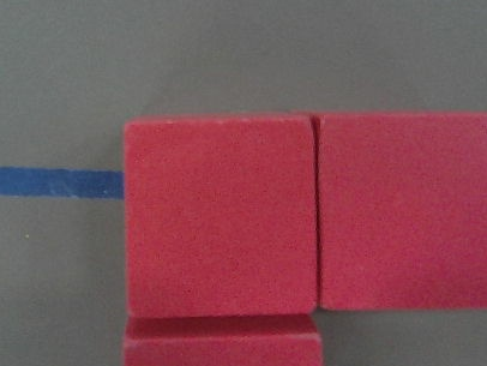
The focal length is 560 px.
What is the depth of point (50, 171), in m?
0.193
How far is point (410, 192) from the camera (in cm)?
14.5
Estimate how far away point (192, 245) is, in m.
0.144
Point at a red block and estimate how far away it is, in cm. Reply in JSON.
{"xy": [221, 186], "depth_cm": 14.5}
